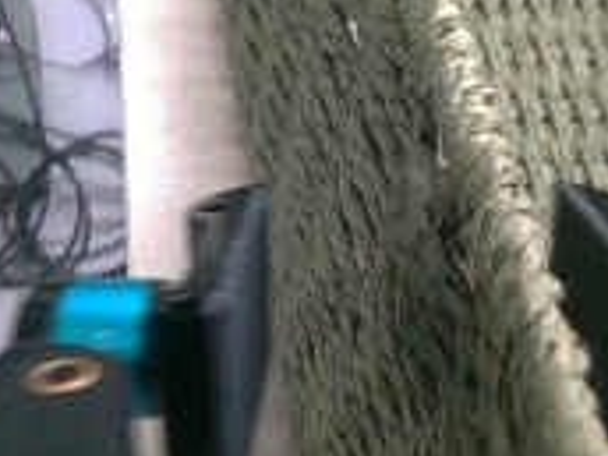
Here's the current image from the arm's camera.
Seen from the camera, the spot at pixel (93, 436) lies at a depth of 6.8 centimeters.
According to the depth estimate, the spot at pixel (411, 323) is 12.1 centimeters from the camera.
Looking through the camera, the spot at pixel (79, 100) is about 103.3 centimeters away.
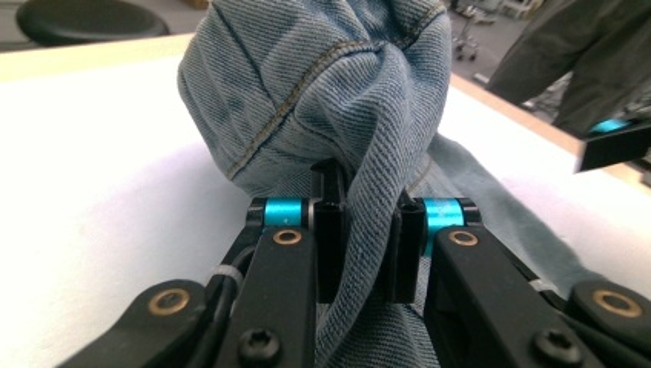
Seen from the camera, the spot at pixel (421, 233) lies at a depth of 8.7 centimeters.
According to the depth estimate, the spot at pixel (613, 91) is 94.7 centimeters from the camera.
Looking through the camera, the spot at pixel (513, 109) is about 43.4 centimeters away.
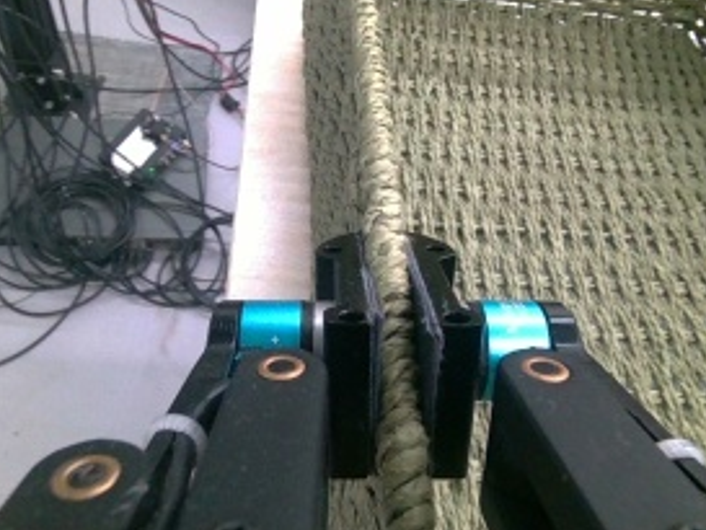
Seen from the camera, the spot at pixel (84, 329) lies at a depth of 89.3 centimeters.
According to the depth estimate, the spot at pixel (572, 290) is 24.2 centimeters from the camera.
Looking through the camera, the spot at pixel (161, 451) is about 6.0 centimeters away.
